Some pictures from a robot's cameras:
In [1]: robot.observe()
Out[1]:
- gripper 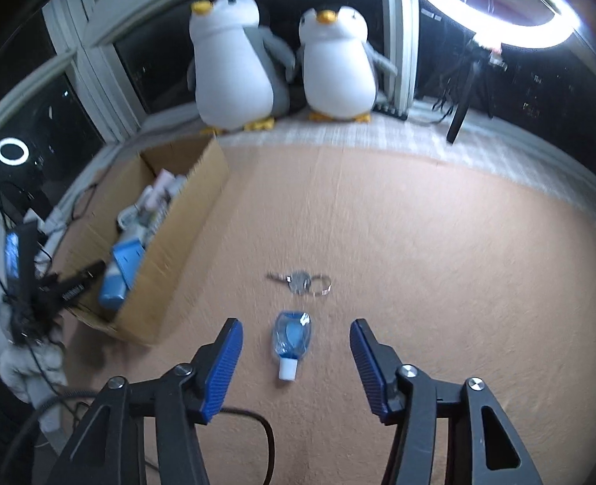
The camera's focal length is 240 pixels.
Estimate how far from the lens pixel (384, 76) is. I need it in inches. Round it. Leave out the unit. 14
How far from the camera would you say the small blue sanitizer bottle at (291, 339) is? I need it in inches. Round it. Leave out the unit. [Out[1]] 7
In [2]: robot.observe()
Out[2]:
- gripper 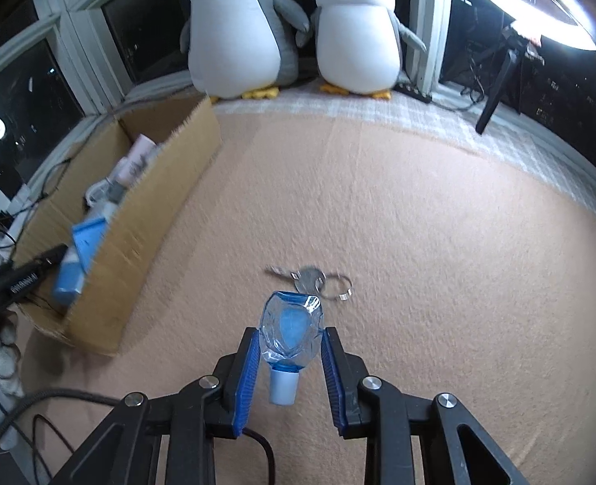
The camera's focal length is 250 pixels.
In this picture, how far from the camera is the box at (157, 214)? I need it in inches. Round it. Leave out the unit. 7
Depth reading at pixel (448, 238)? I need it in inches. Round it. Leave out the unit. 7
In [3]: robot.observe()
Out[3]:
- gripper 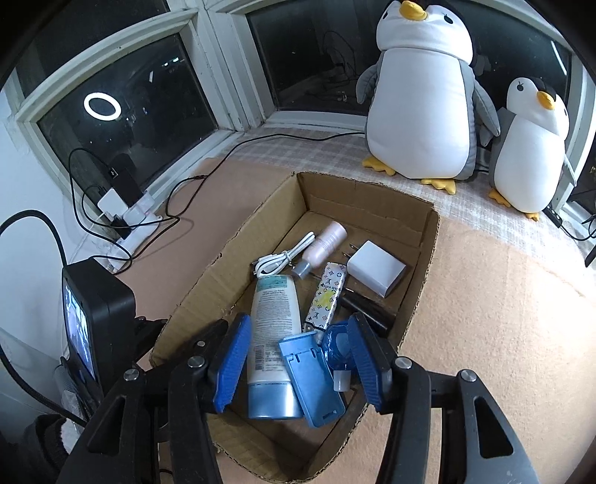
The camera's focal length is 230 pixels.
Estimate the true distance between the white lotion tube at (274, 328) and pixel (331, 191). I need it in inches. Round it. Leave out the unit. 6
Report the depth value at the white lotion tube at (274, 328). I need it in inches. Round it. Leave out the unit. 7
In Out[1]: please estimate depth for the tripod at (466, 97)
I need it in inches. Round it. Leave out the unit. 10
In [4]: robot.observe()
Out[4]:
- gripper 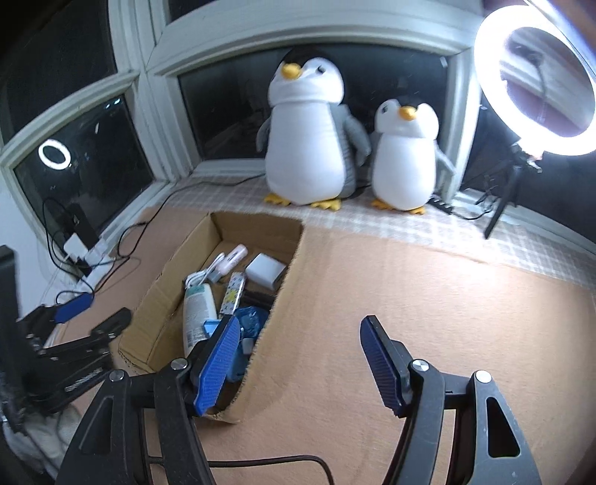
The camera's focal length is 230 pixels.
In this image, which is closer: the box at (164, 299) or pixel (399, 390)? pixel (399, 390)
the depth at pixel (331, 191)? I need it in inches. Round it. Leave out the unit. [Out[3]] 10
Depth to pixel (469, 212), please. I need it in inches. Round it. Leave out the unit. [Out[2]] 8
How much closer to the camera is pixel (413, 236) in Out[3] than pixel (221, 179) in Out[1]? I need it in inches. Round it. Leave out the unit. 3
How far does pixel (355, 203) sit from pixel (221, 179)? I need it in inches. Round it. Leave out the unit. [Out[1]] 7
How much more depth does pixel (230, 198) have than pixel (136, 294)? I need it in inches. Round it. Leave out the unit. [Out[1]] 5
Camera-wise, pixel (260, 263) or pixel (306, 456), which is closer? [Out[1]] pixel (306, 456)
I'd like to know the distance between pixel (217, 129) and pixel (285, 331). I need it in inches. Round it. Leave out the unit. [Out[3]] 21
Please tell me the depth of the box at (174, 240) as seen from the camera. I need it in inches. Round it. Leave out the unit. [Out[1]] 9
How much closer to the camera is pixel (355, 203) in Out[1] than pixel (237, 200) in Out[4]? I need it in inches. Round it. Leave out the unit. 8
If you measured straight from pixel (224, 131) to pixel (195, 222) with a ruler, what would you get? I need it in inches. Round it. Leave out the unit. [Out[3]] 12
